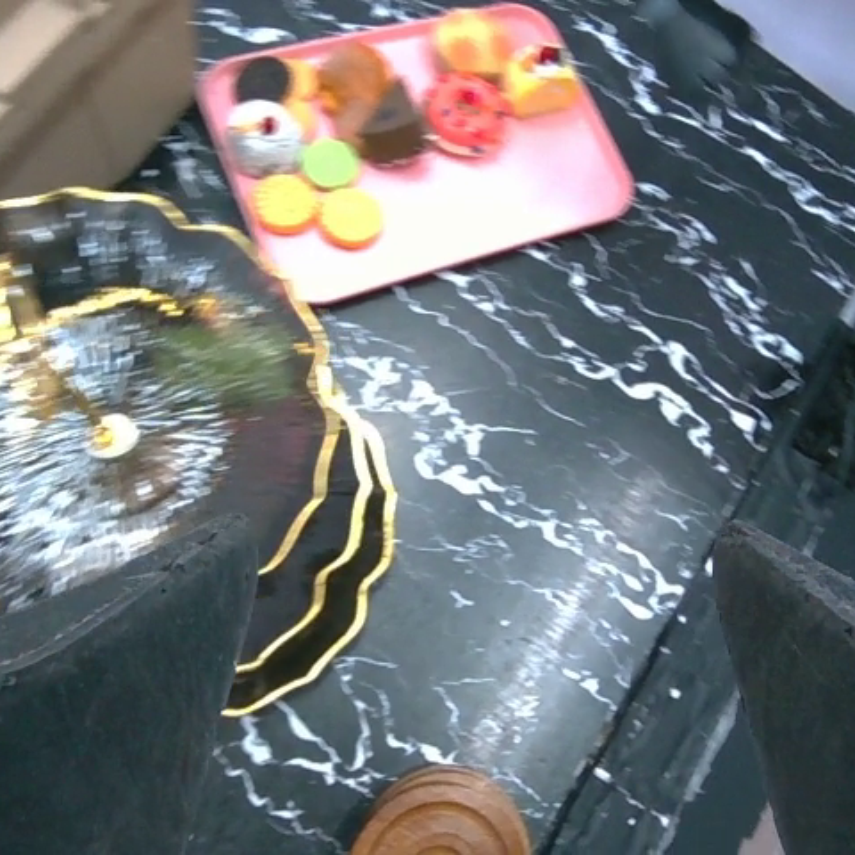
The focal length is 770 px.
true width of the pastry at pixel column 467, row 111: 70 mm
the pastry at pixel column 467, row 111 range from camera: 611 mm
